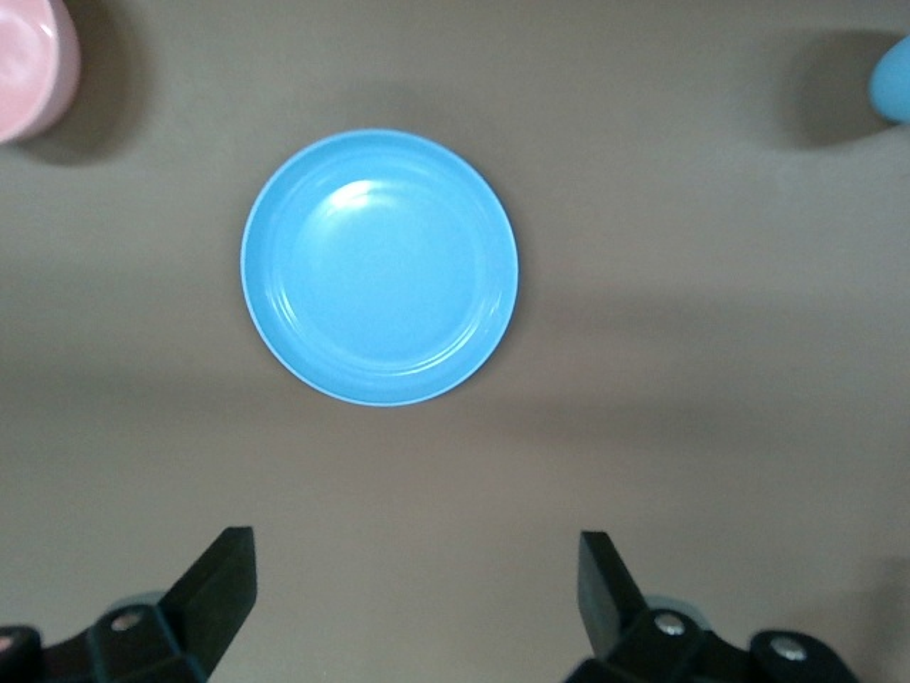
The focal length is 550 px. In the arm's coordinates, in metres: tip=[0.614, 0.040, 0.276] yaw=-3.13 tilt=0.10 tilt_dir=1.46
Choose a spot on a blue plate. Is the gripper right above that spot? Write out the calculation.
Blue plate: at (380, 268)
Spot straight below the gripper: (444, 349)
Error right in the image: about -0.046 m
Error up in the image: about 0.062 m
Image right, in the arm's axes = (cos(yaw), sin(yaw)) = (cos(-3.13), sin(-3.13)) = (-1.000, -0.012)
Image up, in the arm's axes = (-sin(yaw), cos(yaw)) = (0.012, -1.000)
Move = error right * image right + error up * image up = -0.046 * (-1.000, -0.012) + 0.062 * (0.012, -1.000) = (0.047, -0.061) m
Goal = tip + move = (0.614, 0.040) + (0.047, -0.061) = (0.661, -0.021) m
Length of the move = sqrt(0.047^2 + (-0.061)^2) = 0.077 m
Lined up (within 0.02 m)? 0.077 >= 0.02, so no
